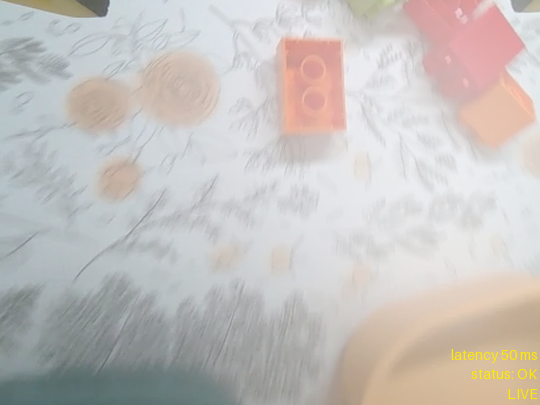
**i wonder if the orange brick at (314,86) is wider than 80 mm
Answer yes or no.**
no

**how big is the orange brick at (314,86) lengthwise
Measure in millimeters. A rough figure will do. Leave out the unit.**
50

